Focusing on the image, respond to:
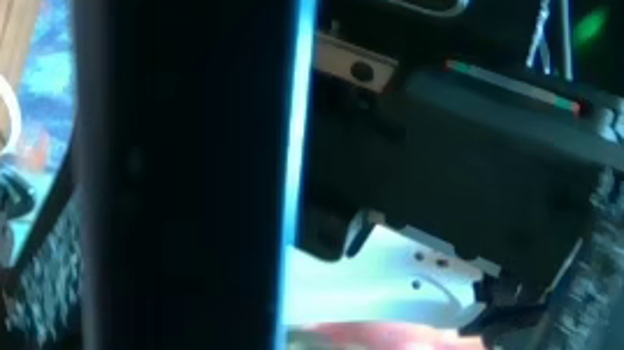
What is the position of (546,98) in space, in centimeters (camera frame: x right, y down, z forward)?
(5.2, -1.8, 17.9)

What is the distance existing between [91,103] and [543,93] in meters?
0.149

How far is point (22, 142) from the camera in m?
0.664

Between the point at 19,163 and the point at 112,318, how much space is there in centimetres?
61.2

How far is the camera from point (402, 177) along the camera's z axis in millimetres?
192

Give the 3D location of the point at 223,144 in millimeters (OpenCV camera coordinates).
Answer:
(-6, -2, 50)

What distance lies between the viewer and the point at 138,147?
4.9 centimetres

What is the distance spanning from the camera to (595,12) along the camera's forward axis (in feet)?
0.748

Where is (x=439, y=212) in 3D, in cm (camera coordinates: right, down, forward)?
(3.0, 0.9, 19.3)

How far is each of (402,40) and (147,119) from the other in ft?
0.489

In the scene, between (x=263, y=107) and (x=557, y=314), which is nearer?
(x=263, y=107)

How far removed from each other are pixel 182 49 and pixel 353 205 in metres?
0.159

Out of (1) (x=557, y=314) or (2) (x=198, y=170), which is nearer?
(2) (x=198, y=170)

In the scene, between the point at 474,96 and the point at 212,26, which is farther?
the point at 474,96

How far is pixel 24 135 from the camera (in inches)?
26.51

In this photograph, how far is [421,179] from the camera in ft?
0.623

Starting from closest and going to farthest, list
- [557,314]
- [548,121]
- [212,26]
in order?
[212,26], [557,314], [548,121]

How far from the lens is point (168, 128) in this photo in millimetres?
49

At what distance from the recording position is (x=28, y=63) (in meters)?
0.716

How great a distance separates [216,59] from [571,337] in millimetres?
118

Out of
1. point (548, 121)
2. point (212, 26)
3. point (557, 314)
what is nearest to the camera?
point (212, 26)

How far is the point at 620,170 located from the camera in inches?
6.46
